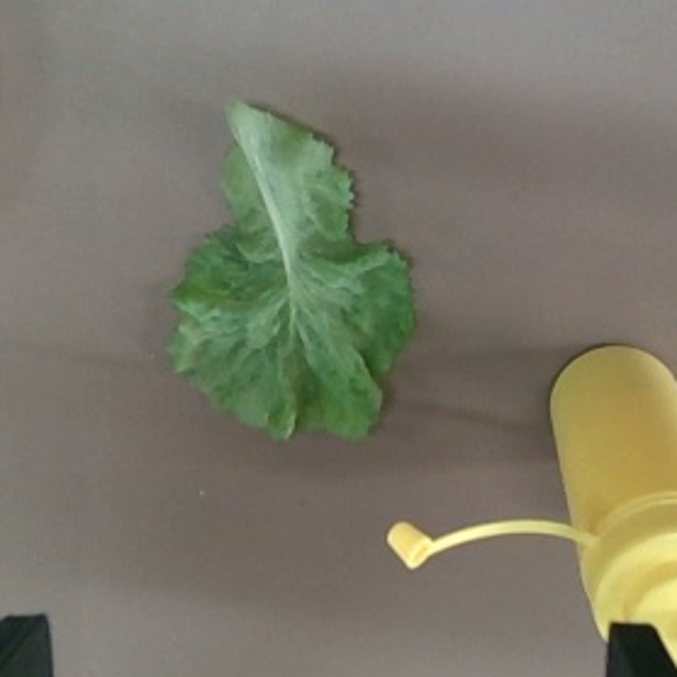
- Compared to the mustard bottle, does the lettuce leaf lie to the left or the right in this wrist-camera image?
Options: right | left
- left
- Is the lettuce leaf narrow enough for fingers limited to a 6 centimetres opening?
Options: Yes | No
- No
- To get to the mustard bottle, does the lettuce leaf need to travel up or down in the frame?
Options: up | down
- down
